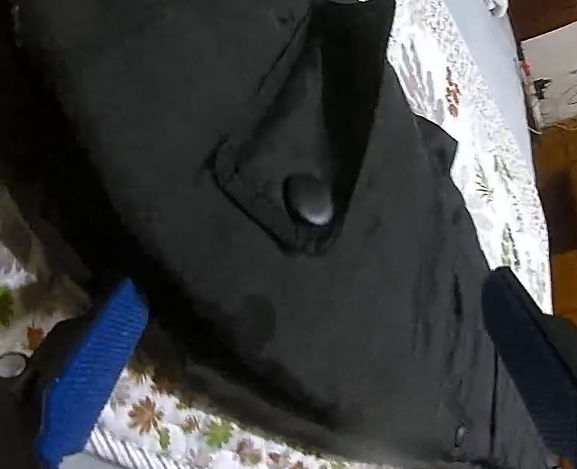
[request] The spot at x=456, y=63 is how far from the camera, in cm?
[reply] Around 68 centimetres.
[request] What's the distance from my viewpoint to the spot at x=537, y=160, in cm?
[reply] I'd say 229 centimetres.
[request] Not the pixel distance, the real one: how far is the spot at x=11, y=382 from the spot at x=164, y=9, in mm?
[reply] About 104 millimetres apart.
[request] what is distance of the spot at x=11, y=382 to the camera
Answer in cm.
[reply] It's about 7 centimetres away.
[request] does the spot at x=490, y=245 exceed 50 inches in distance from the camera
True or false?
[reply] False
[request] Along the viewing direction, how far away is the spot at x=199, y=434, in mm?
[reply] Estimated at 163 millimetres.
